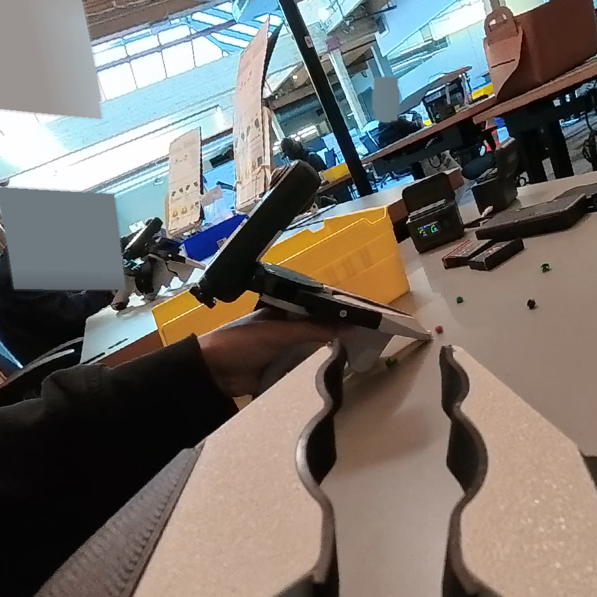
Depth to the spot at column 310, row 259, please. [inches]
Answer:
22.6 in from the camera.
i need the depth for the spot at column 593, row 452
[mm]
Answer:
Maybe 218 mm.
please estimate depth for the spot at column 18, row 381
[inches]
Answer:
39.7 in or so.
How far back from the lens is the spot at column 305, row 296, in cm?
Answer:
Approximately 39.8 cm.
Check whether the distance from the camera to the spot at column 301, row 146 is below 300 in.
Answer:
Yes
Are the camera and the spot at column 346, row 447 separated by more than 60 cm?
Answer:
No
